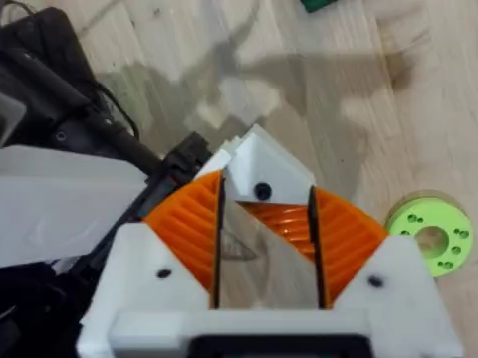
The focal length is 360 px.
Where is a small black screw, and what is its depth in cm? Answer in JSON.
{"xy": [262, 189], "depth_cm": 21.3}
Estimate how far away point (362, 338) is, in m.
0.103
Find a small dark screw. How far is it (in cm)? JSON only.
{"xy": [375, 281], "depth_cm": 12.5}
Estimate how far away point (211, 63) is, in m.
0.371
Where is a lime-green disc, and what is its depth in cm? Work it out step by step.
Position in the image: (426, 217)
Endpoints: (407, 203), (464, 261)
Apparent size = sqrt((464 - 407)^2 + (261 - 203)^2) = 81 px
Real size: about 8.9 cm
Distance from the camera = focal length * real size / apparent size = 360 * 8.9 / 81 = 39.6 cm
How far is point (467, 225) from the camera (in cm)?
37.9
